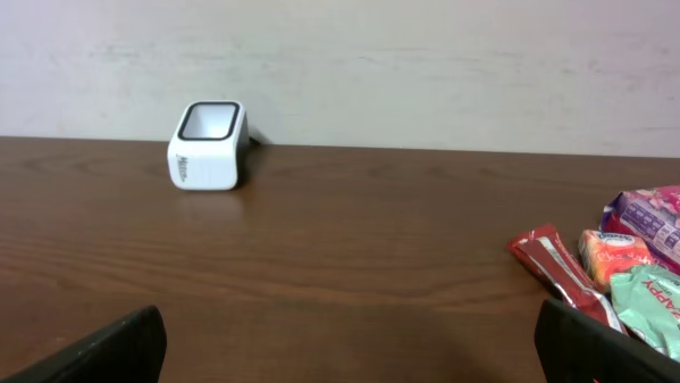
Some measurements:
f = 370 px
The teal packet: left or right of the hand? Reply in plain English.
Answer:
My answer: right.
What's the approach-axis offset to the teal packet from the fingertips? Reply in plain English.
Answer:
Approximately 14 centimetres.
